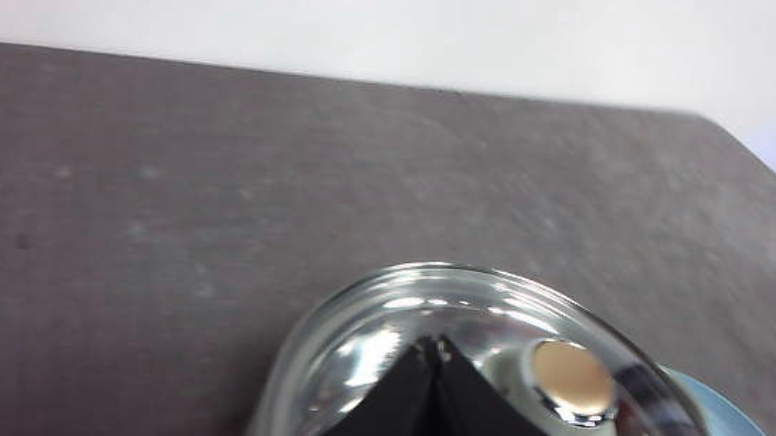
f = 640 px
The separation between the fingertips and the lid located at [568, 371] measures 158 mm.
